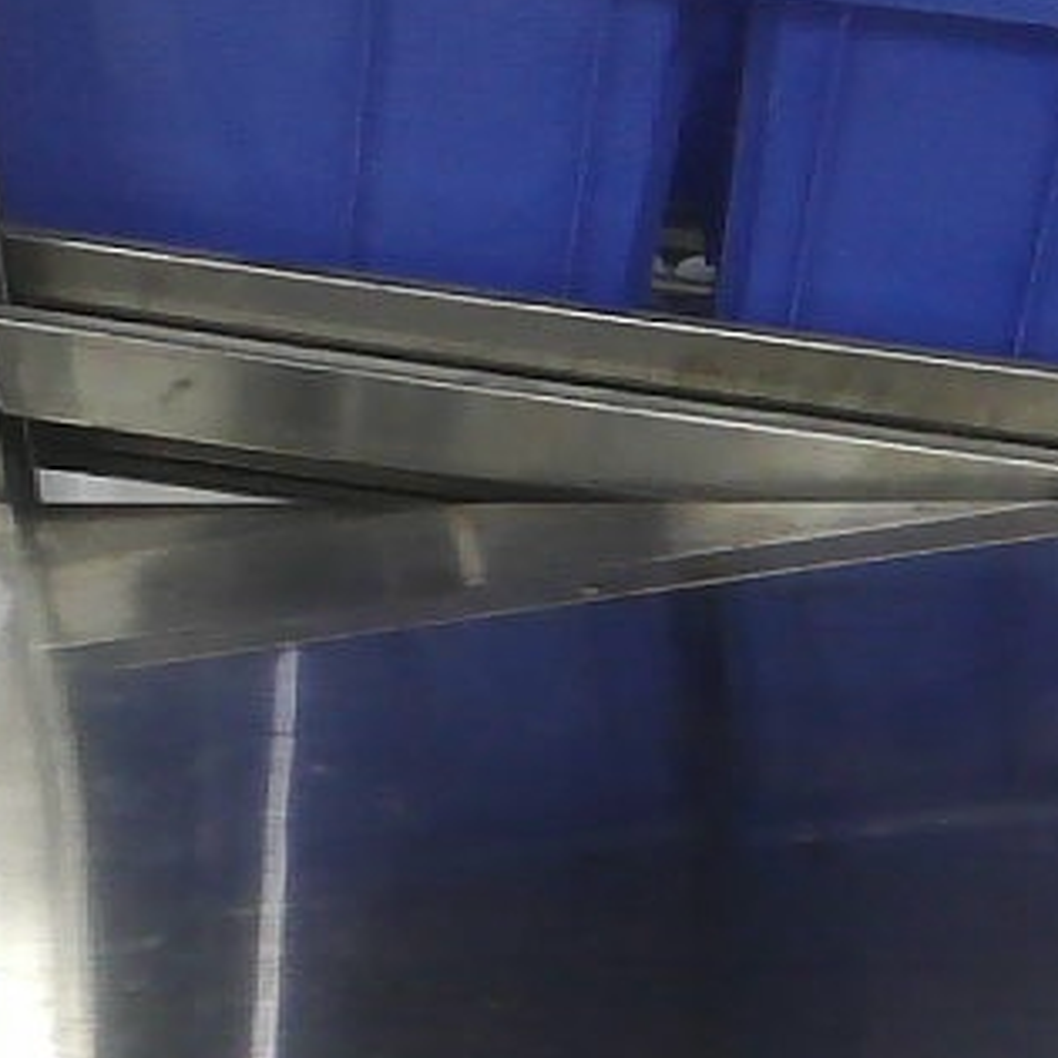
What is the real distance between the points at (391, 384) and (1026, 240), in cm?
28.3
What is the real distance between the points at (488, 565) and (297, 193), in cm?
19.9
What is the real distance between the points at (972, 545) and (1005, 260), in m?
0.125
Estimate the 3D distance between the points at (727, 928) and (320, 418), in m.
0.387
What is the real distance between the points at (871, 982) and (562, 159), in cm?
50.4
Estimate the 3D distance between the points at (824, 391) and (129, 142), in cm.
33.0
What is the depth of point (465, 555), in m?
0.707
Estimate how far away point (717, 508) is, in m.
0.695
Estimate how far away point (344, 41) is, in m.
0.720
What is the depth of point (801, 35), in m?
0.693
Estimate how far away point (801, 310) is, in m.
0.733
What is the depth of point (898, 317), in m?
0.736
